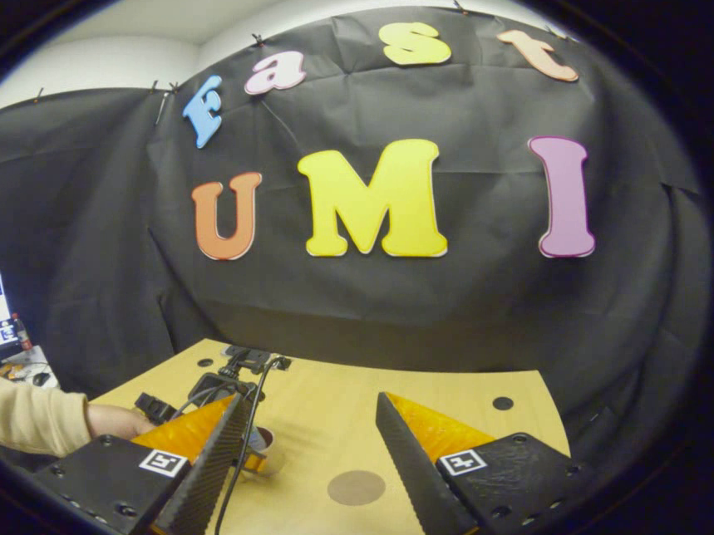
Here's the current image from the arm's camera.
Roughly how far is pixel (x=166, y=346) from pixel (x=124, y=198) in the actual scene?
Around 75 cm

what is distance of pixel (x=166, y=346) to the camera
Around 89 cm

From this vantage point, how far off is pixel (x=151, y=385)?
Around 52 cm

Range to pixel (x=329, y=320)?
Around 70 cm

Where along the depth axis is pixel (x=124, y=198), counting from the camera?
Around 74 cm

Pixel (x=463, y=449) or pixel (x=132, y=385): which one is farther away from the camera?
Pixel (x=132, y=385)

